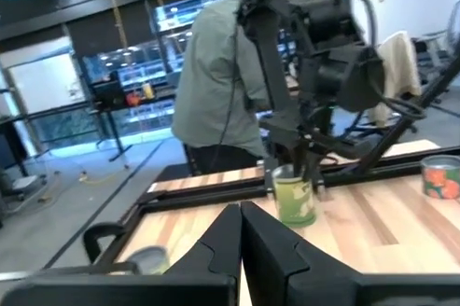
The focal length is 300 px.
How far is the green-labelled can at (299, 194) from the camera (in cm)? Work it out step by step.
Real size: about 6.5 cm
Endpoints: (276, 198), (313, 192)
Size in pixels = sqrt((313 - 276)^2 + (198 - 192)^2) = 37 px
Depth = focal length * real size / size in pixels = 300 * 6.5 / 37 = 52.7 cm
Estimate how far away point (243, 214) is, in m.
0.09
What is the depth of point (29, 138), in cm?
476.0
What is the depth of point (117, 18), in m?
4.27
